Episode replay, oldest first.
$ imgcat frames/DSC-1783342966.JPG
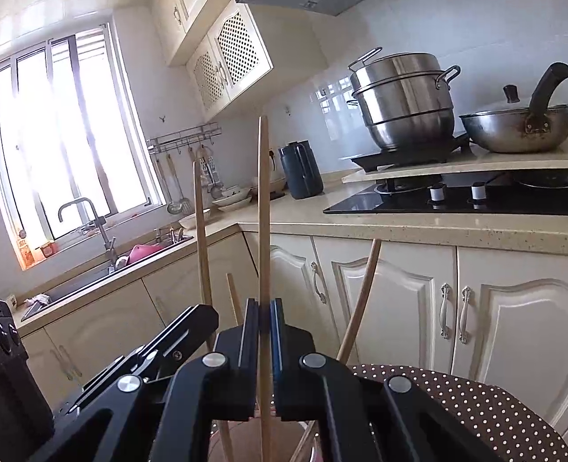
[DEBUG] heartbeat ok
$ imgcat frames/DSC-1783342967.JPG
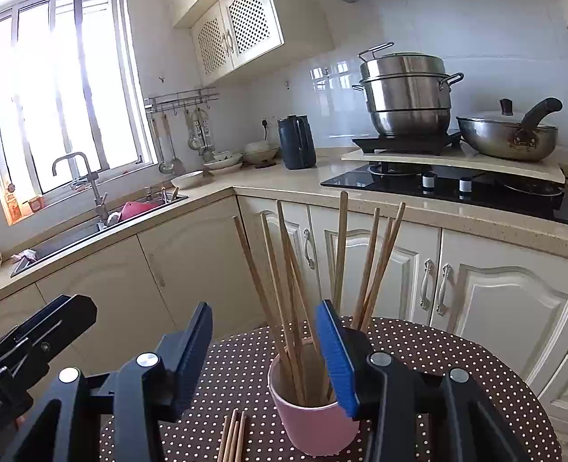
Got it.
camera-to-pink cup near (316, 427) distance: 0.6 feet
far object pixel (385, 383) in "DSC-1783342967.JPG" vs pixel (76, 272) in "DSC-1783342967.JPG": pixel (76, 272) in "DSC-1783342967.JPG"
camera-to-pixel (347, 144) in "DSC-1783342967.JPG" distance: 4.3 feet
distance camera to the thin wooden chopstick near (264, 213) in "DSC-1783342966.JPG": 0.4 feet
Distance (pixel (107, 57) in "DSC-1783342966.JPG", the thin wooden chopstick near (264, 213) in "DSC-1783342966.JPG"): 6.3 feet
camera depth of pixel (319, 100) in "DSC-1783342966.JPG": 4.1 feet
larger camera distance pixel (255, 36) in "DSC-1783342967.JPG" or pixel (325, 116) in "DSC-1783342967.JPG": pixel (325, 116) in "DSC-1783342967.JPG"
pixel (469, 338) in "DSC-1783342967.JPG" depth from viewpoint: 1.7 feet
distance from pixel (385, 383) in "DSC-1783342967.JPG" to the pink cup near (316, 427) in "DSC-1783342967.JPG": 0.5 feet
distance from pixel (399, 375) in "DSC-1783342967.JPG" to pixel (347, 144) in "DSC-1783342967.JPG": 4.5 feet
